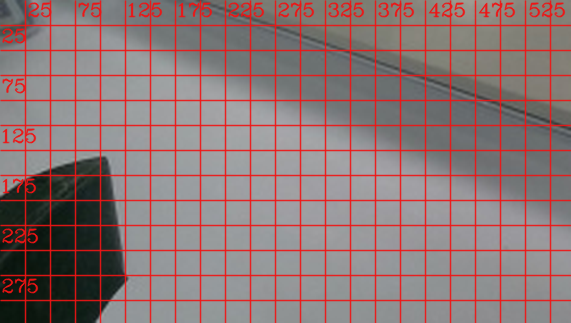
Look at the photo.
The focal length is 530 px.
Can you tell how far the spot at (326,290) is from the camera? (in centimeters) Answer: 19.2 centimetres
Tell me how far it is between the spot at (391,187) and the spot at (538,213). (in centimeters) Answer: 6.1 centimetres
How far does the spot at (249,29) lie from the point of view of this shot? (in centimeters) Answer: 33.7 centimetres
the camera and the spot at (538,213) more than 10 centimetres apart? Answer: Yep
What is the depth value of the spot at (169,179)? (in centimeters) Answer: 24.9 centimetres
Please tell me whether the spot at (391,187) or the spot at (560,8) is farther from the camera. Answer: The spot at (560,8)
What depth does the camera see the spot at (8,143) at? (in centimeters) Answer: 28.6 centimetres
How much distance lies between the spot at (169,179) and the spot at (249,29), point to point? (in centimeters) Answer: 13.1 centimetres
